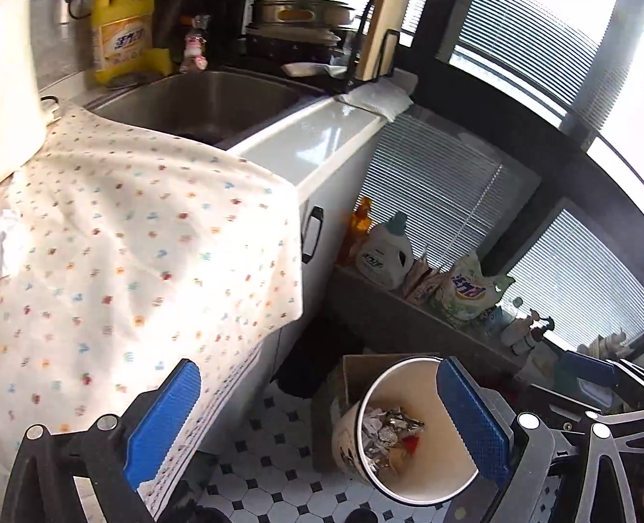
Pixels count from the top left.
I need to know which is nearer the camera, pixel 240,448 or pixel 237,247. Pixel 237,247 is closer.
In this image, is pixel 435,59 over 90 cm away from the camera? No
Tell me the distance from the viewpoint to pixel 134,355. Roughly 14.8 cm.
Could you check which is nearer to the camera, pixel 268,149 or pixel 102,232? I'd say pixel 102,232.
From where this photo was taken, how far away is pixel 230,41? Its depth is about 52.3 cm.
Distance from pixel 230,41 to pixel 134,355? Roughly 68.3 cm.
